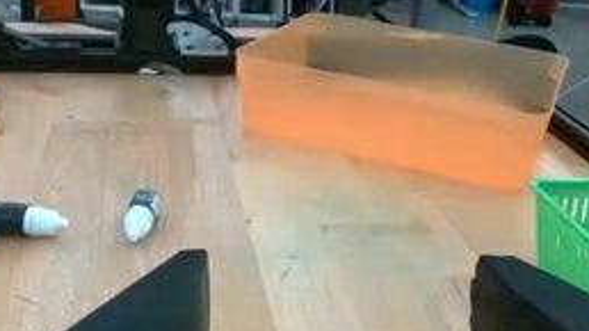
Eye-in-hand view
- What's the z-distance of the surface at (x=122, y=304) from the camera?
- 3.3 inches
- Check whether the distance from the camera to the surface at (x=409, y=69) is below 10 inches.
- no
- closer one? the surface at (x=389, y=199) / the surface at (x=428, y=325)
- the surface at (x=428, y=325)
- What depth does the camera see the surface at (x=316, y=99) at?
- 23.5 inches
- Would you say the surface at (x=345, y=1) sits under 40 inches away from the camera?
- no
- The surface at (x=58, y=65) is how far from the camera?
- 28.7 inches
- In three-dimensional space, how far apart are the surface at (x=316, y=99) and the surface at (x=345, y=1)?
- 79.5 inches
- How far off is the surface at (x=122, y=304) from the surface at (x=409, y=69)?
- 27.4 inches
